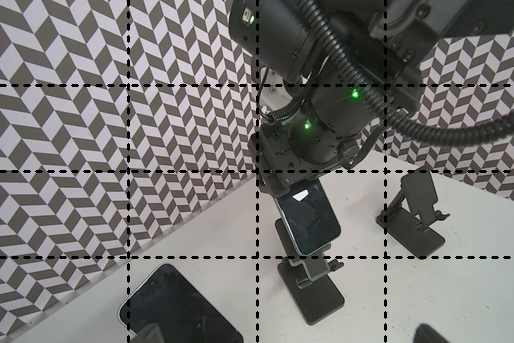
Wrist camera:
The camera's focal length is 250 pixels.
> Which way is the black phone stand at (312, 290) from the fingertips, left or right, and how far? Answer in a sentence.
To be in line with the black phone stand at (312, 290), the fingertips should slide 0.056m to the right.
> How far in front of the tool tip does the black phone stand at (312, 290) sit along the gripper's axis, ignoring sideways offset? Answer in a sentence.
Projected onto the approach axis, the distance from the fingertips to the black phone stand at (312, 290) comes to 0.233m.
